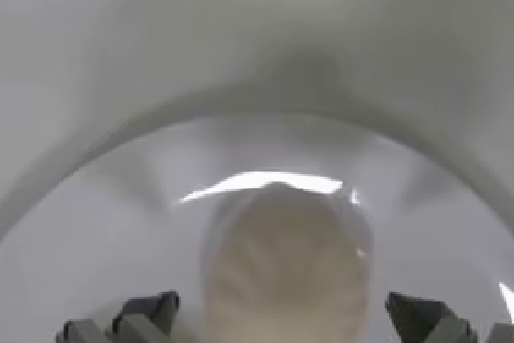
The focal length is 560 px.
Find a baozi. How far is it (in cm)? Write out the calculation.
Position in the image: (284, 271)
Edges: (205, 271), (367, 271)
Apparent size = 367 − 205 = 162 px
Real size ≈ 8.2 cm
Depth = focal length × real size / apparent size = 560 × 8.2 / 162 = 28.3 cm
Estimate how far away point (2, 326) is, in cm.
25.3
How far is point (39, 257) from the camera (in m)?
0.255
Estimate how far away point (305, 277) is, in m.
0.278
